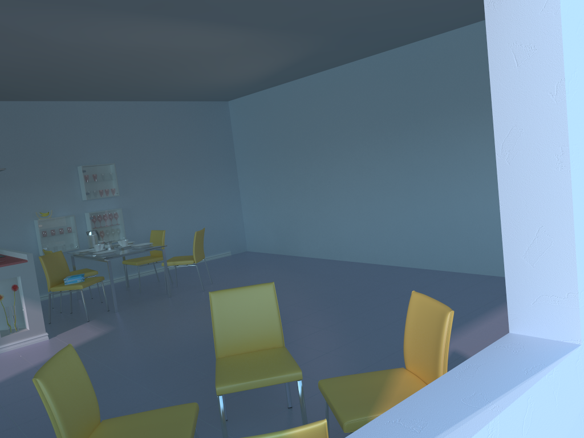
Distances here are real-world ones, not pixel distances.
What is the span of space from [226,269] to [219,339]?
454 cm

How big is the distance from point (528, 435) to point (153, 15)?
3567mm

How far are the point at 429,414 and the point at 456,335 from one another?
2602 mm

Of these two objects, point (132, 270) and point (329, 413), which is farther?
point (132, 270)

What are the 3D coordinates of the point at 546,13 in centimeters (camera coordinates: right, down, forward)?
(66, -53, 131)

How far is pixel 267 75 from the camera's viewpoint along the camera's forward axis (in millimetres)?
6475

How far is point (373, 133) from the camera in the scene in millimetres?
6010

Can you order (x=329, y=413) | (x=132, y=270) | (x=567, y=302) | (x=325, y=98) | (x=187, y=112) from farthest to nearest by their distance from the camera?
1. (x=187, y=112)
2. (x=132, y=270)
3. (x=325, y=98)
4. (x=329, y=413)
5. (x=567, y=302)

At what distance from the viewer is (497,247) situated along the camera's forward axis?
16.2 feet

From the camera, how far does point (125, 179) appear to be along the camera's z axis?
7139mm

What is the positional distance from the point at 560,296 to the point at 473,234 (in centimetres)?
389

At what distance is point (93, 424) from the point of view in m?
1.95

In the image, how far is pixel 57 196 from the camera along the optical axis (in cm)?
654

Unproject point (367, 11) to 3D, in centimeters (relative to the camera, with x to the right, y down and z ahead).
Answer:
(63, -172, 419)

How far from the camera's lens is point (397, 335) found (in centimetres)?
367

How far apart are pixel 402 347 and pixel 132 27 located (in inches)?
122

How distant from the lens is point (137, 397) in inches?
122

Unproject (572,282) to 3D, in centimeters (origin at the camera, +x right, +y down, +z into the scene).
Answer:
(76, 17, 137)

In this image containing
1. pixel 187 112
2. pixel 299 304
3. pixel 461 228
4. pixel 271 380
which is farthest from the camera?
pixel 187 112

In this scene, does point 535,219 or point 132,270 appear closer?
point 535,219

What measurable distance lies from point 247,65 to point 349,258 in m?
2.71

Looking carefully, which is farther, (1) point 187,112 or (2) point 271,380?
(1) point 187,112

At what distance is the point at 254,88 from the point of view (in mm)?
7349
